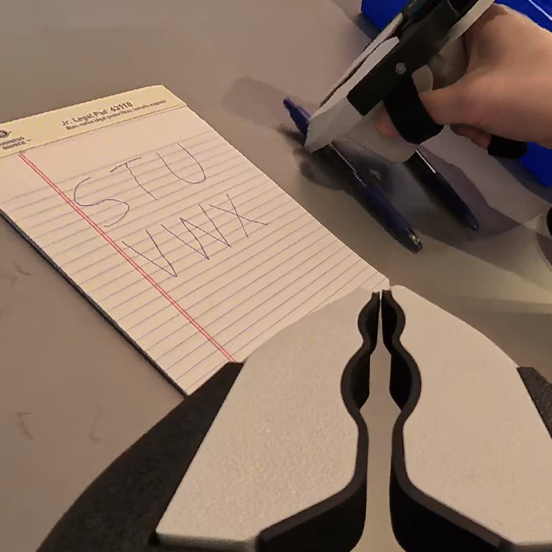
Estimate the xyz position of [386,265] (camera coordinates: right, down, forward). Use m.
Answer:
(0.072, -0.006, 0.285)

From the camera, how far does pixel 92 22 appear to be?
1.228 feet

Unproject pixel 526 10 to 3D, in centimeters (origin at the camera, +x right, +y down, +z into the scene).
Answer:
(20.4, -21.3, 35.6)

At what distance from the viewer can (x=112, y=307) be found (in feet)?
0.777

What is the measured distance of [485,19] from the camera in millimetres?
264

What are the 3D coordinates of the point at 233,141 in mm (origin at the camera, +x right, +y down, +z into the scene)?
(-21, -86, 328)

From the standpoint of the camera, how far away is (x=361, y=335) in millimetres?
102

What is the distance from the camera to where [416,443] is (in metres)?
0.072

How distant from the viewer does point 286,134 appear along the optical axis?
13.56 inches

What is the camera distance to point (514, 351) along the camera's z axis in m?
0.260

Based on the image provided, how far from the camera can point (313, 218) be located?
0.970 feet

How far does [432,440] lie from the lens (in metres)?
0.073
